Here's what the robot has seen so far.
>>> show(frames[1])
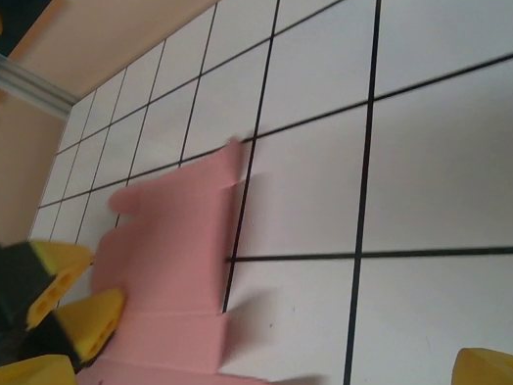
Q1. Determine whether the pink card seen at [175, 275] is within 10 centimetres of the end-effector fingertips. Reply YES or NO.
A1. NO

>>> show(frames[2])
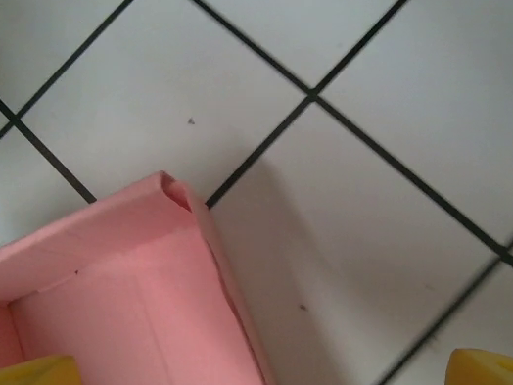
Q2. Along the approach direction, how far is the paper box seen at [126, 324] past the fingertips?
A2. Around 6.1 centimetres forward.

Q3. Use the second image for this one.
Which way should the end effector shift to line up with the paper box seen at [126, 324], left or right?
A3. Left, no doubt.

